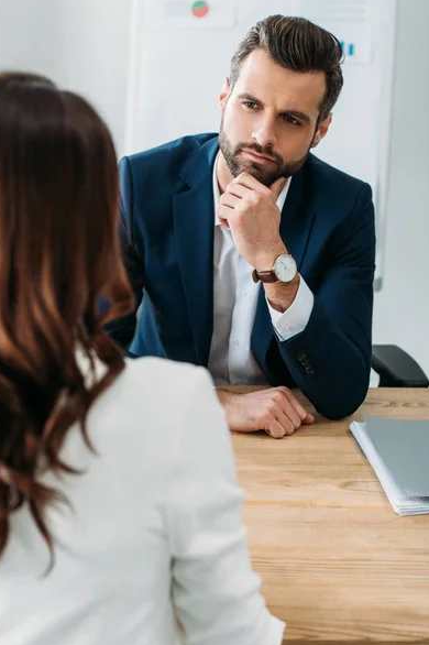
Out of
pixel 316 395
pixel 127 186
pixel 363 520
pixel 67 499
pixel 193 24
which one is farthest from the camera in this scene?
pixel 193 24

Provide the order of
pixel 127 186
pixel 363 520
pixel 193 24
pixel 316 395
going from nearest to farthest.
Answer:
1. pixel 363 520
2. pixel 316 395
3. pixel 127 186
4. pixel 193 24

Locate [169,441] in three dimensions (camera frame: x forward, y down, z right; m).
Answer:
(0.62, 0.11, -0.04)

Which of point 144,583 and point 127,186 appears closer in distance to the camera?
point 144,583

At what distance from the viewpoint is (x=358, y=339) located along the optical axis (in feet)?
4.77

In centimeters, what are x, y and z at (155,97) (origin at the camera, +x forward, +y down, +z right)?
(215, -69, -18)

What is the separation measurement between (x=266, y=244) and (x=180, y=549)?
853 mm

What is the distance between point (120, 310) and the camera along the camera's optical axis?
2.26 ft

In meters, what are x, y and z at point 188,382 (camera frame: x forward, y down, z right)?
(0.63, 0.05, -0.02)

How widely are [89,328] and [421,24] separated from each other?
89.2 inches

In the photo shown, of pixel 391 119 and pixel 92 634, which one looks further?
pixel 391 119

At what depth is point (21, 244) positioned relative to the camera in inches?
22.6

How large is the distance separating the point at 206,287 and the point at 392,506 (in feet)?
2.19

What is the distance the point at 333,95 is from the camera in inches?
62.1

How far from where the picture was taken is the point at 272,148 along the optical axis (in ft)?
4.94

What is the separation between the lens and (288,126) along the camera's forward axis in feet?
5.00

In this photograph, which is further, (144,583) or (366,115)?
(366,115)

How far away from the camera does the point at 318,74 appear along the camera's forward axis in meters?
1.49

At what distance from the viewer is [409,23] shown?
8.06 feet

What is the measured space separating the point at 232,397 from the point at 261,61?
2.34ft

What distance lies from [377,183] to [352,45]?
1.42 ft

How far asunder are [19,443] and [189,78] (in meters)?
1.77

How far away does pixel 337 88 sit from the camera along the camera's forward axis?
1.57 metres
